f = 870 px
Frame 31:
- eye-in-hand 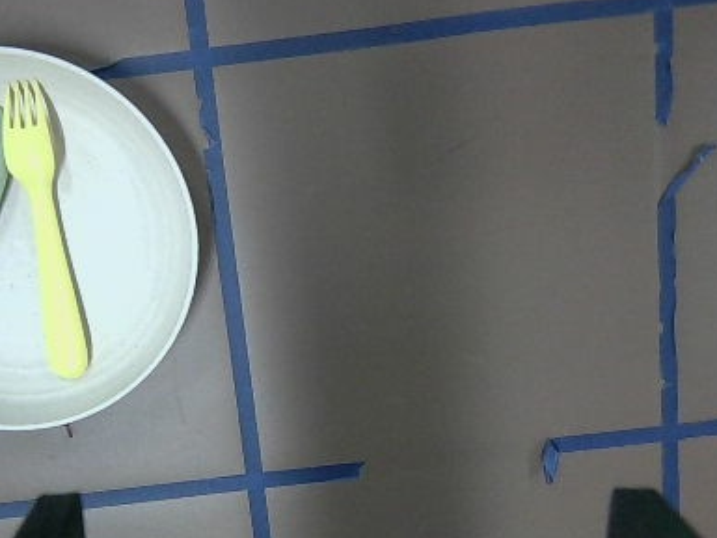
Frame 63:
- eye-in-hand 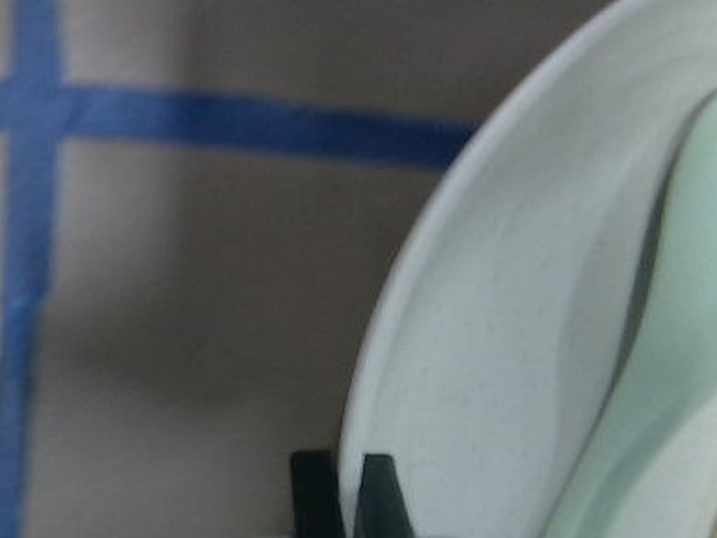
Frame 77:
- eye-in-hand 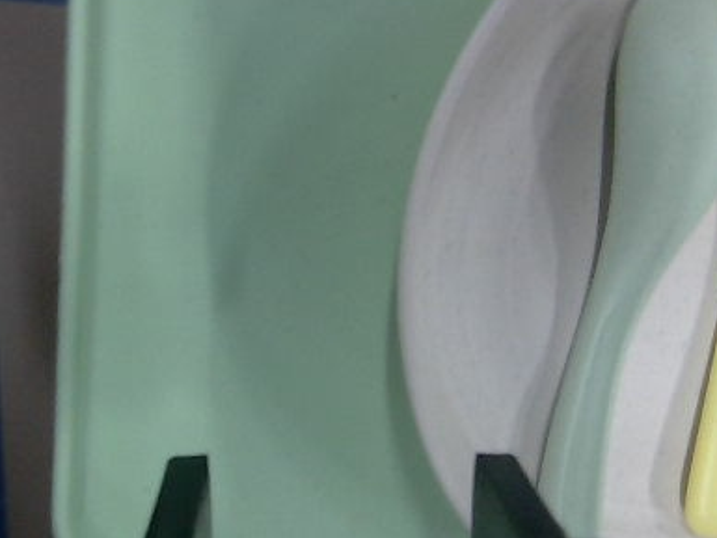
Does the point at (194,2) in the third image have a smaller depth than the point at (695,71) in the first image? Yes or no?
Yes.
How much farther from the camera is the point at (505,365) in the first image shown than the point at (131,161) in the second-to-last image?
319 mm.
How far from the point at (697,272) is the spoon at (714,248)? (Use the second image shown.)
6 mm.
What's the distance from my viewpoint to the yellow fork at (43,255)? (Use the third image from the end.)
453 mm.
